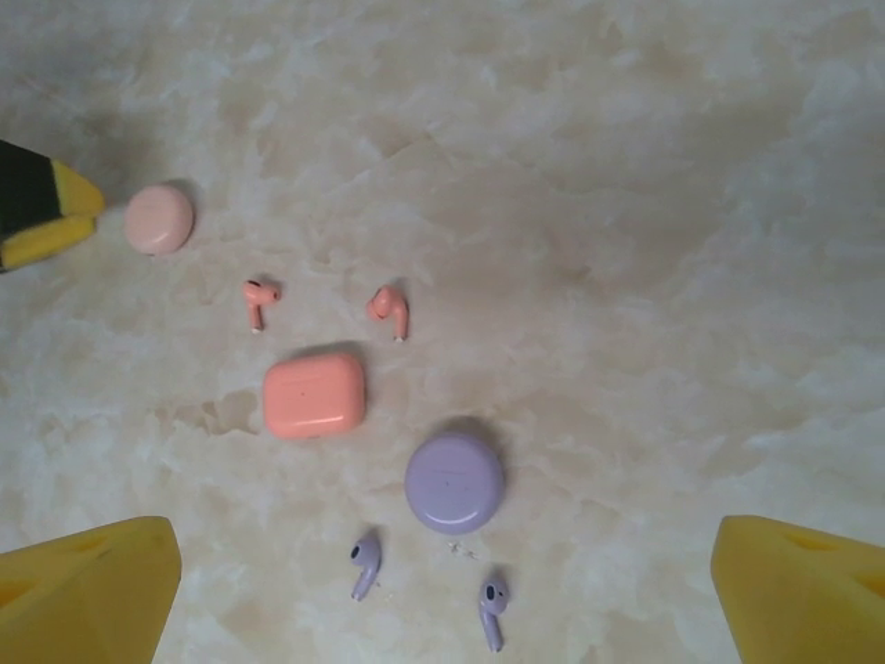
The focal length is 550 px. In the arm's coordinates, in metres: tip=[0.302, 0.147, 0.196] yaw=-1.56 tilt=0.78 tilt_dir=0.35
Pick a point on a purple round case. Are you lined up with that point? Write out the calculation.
Purple round case: at (455, 479)
Going straight down, the gripper lands at: (562, 507)
Offset right in the image ≈ -0.048 m
Offset up in the image ≈ 0.014 m
Image right, in the arm's axes = (cos(yaw), sin(yaw)) = (cos(-1.56), sin(-1.56)) = (0.011, -1.000)
Image up, in the arm's axes = (-sin(yaw), cos(yaw)) = (1.000, 0.011)
Move = offset right · image right + offset up · image up = -0.048 · (0.011, -1.000) + 0.014 · (1.000, 0.011) = (0.013, 0.048) m
Target = tip + move = (0.302, 0.147) + (0.013, 0.048) = (0.315, 0.195) m
Distance to move = √(0.013² + 0.048²) = 0.050 m
Lined up (within 0.02 m)? 0.050 ≥ 0.02, so no
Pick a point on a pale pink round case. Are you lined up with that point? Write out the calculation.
Pale pink round case: at (159, 220)
Going straight down, the gripper lands at: (562, 507)
Offset right in the image ≈ -0.247 m
Offset up in the image ≈ 0.179 m
Image right, in the arm's axes = (cos(yaw), sin(yaw)) = (cos(-1.56), sin(-1.56)) = (0.011, -1.000)
Image up, in the arm's axes = (-sin(yaw), cos(yaw)) = (1.000, 0.011)
Move = offset right · image right + offset up · image up = -0.247 · (0.011, -1.000) + 0.179 · (1.000, 0.011) = (0.176, 0.249) m
Target = tip + move = (0.302, 0.147) + (0.176, 0.249) = (0.478, 0.396) m
Distance to move = √(0.176² + 0.249²) = 0.305 m
Lined up (within 0.02 m)? 0.305 ≥ 0.02, so no
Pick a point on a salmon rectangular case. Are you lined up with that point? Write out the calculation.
Salmon rectangular case: at (315, 394)
Going straight down, the gripper lands at: (562, 507)
Offset right in the image ≈ -0.124 m
Offset up in the image ≈ 0.057 m
Image right, in the arm's axes = (cos(yaw), sin(yaw)) = (cos(-1.56), sin(-1.56)) = (0.011, -1.000)
Image up, in the arm's axes = (-sin(yaw), cos(yaw)) = (1.000, 0.011)
Move = offset right · image right + offset up · image up = -0.124 · (0.011, -1.000) + 0.057 · (1.000, 0.011) = (0.056, 0.125) m
Target = tip + move = (0.302, 0.147) + (0.056, 0.125) = (0.358, 0.272) m
Distance to move = √(0.056² + 0.125²) = 0.137 m
Lined up (within 0.02 m)? 0.137 ≥ 0.02, so no
